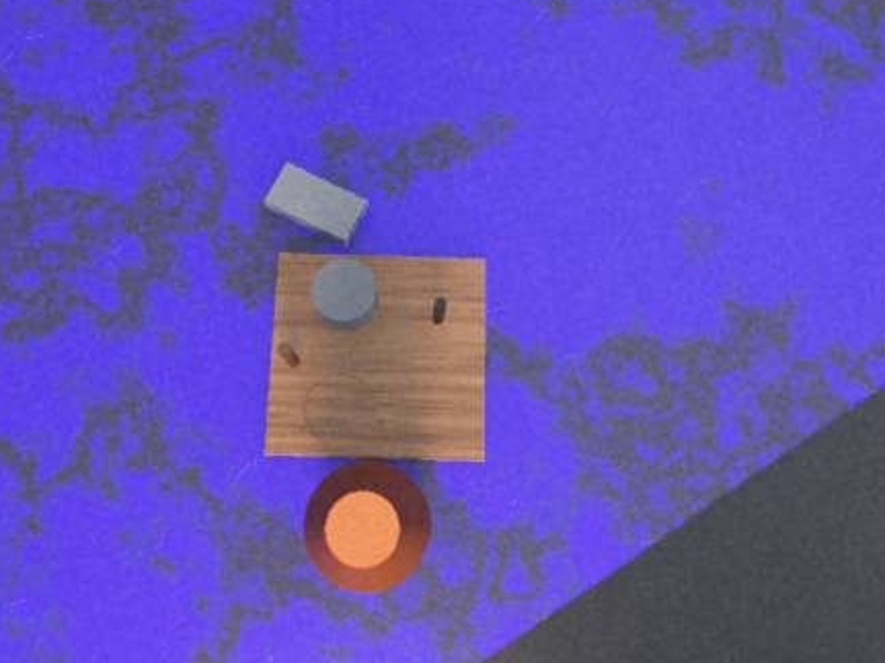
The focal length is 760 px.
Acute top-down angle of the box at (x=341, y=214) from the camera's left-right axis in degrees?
26 deg
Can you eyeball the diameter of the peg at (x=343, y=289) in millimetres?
38 millimeters
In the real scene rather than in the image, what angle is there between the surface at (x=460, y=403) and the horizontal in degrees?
0 deg
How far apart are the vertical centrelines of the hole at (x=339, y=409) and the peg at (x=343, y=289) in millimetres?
68 millimeters
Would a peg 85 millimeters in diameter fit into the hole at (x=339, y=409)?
no
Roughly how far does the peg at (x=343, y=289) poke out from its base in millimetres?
29 millimeters
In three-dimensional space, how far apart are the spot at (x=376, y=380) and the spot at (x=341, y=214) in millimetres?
109 millimeters
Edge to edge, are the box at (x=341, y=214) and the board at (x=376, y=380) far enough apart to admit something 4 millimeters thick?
yes
